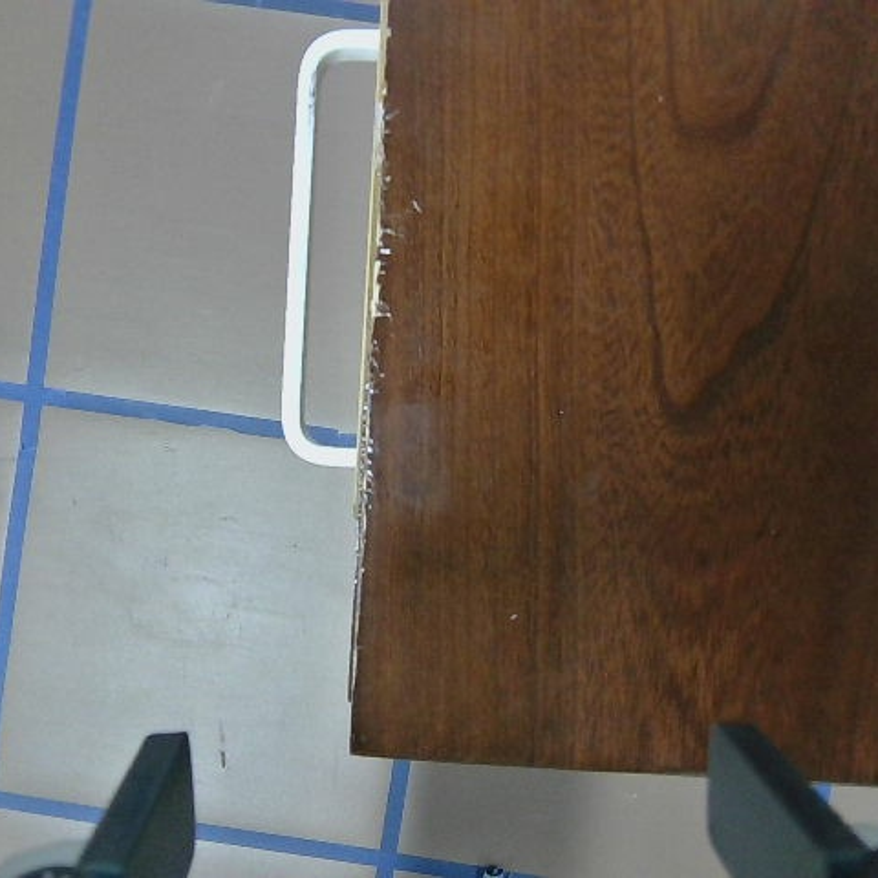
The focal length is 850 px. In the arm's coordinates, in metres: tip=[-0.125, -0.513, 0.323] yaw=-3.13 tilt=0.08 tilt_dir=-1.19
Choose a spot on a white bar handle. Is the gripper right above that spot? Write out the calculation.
White bar handle: at (339, 46)
Spot straight below the gripper: (427, 608)
Offset right in the image ≈ -0.031 m
Offset up in the image ≈ 0.206 m
Image right, in the arm's axes = (cos(yaw), sin(yaw)) = (cos(-3.13), sin(-3.13)) = (-1.000, -0.012)
Image up, in the arm's axes = (-sin(yaw), cos(yaw)) = (0.012, -1.000)
Move = offset right · image right + offset up · image up = -0.031 · (-1.000, -0.012) + 0.206 · (0.012, -1.000) = (0.033, -0.206) m
Goal = tip + move = (-0.125, -0.513) + (0.033, -0.206) = (-0.092, -0.719) m
Length of the move = √(0.033² + (-0.206)²) = 0.209 m
Lined up (within 0.02 m)? 0.209 ≥ 0.02, so no
